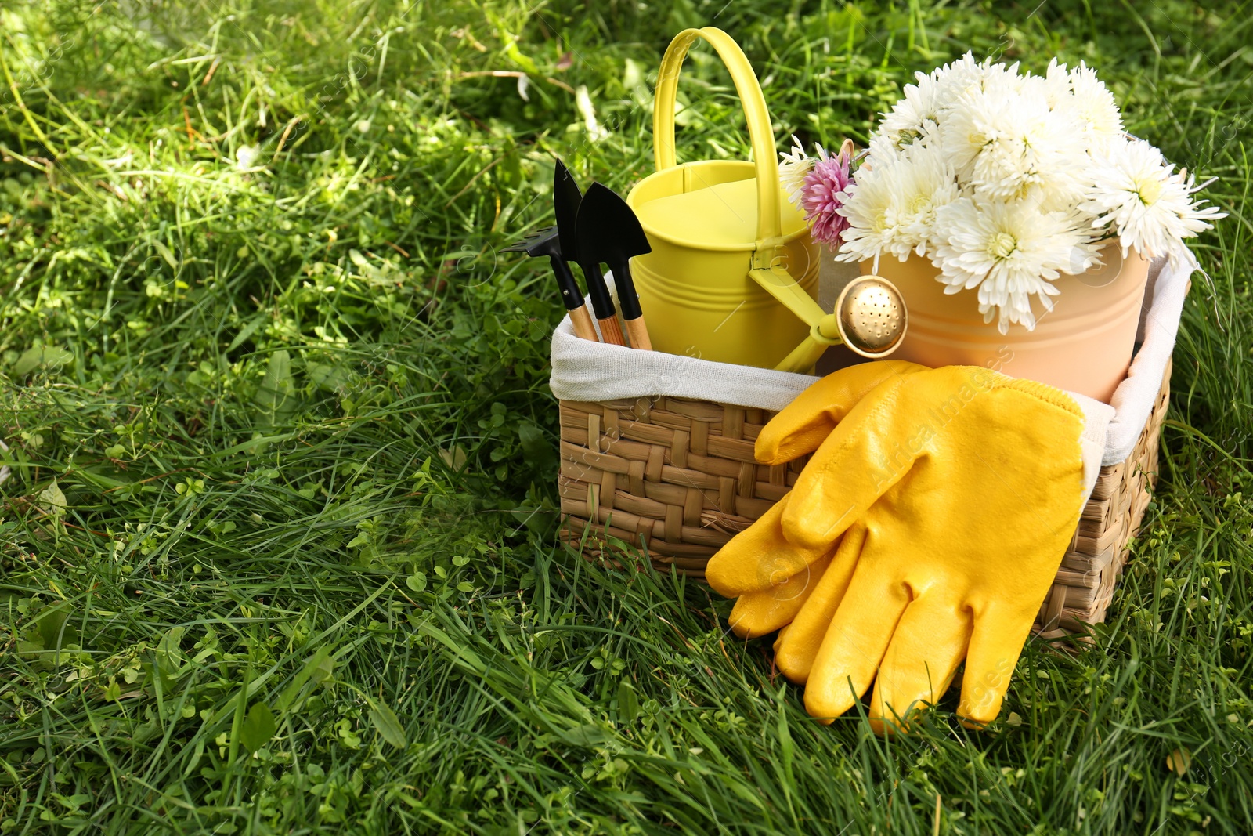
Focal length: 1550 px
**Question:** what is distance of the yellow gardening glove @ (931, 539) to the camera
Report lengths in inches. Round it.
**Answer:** 38 in

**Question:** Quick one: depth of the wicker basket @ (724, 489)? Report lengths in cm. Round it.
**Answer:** 106 cm

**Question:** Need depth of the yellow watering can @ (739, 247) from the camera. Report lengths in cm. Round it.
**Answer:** 101 cm

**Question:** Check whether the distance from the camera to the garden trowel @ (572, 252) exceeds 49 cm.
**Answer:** yes

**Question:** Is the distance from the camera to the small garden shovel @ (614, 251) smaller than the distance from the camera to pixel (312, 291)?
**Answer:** yes

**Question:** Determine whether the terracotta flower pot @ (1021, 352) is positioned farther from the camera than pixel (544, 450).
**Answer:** no

